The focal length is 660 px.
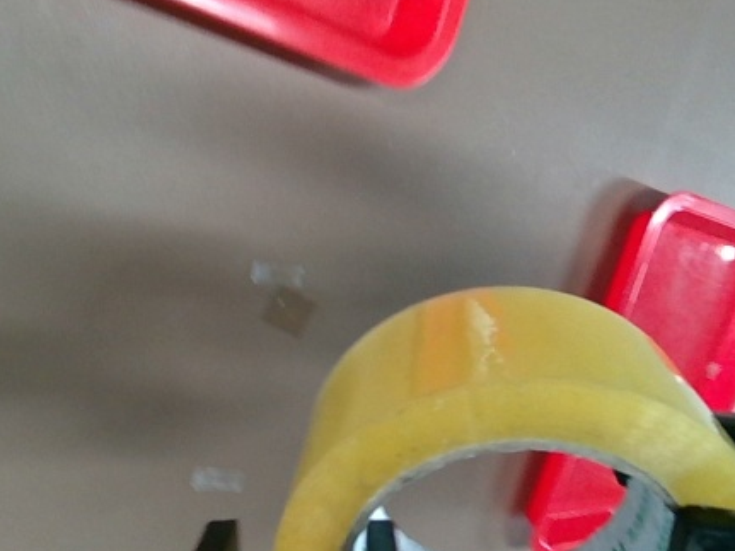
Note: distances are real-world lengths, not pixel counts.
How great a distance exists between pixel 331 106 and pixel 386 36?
48 millimetres

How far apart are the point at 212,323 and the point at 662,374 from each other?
272 mm

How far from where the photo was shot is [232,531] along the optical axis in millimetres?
150

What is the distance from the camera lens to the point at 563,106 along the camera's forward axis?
0.470m

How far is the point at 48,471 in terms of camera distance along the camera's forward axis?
0.339 meters

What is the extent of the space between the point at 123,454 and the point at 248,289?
116 mm

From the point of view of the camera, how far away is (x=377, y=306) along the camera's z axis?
0.432 metres

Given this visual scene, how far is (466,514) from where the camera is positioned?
555 millimetres

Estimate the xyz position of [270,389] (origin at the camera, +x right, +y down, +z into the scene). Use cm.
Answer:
(-6.0, 7.1, 40.4)

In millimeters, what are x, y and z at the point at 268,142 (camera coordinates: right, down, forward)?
(-53, -71, 355)

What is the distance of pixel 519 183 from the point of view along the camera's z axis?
0.470 meters

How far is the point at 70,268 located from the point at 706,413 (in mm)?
281

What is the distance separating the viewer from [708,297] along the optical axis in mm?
643

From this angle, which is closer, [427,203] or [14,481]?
[14,481]

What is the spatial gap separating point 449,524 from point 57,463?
0.329 meters

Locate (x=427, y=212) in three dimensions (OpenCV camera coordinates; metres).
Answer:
(0.038, -0.040, 0.431)

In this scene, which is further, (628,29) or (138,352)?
(628,29)

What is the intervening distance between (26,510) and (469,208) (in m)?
0.323

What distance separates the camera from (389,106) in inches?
15.38

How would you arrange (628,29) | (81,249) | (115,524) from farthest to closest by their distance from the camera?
(628,29) > (115,524) > (81,249)

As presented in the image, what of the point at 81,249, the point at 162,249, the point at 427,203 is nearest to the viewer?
the point at 81,249

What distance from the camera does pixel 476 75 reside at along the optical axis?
41.9cm
